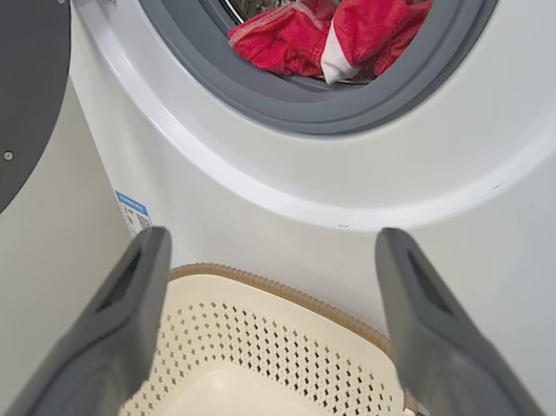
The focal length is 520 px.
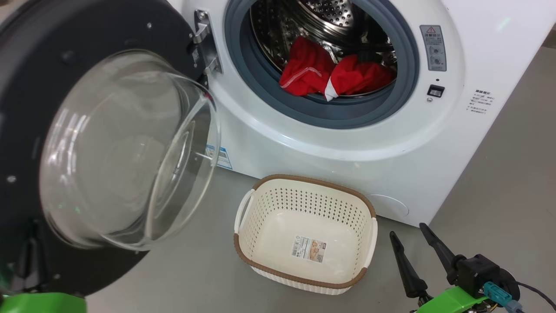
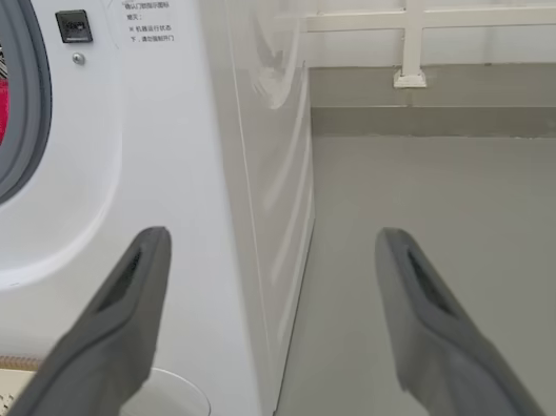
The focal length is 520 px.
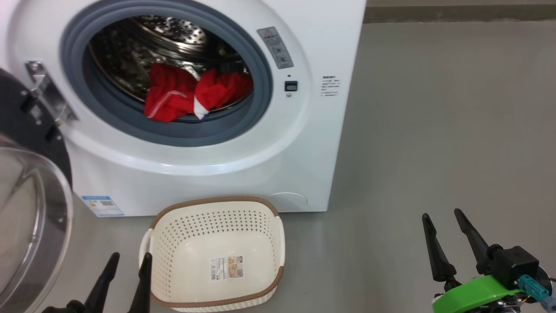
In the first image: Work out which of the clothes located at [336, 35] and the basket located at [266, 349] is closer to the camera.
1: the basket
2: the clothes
2
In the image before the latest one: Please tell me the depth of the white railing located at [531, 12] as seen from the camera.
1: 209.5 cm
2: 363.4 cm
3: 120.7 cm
3
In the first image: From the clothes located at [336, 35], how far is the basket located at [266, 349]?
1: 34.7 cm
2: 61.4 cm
1
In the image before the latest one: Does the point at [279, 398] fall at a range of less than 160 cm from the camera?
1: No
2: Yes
2
